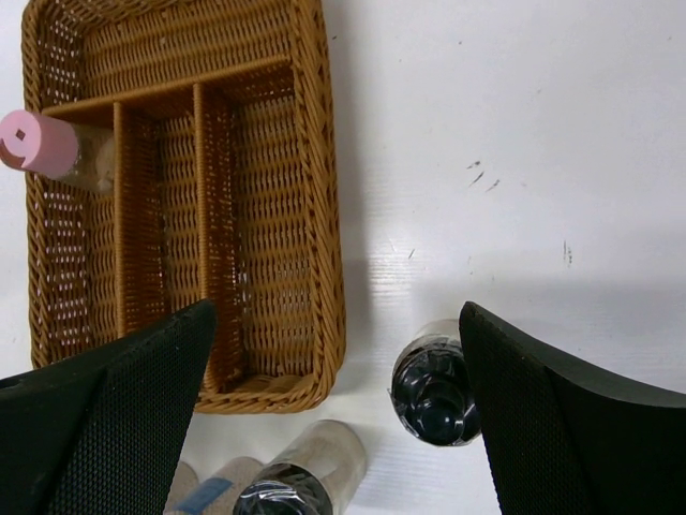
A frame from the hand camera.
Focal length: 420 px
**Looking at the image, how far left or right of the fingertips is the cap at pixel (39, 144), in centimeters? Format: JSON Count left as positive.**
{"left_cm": 23.4}

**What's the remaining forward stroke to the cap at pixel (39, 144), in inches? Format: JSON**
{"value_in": 7.3}

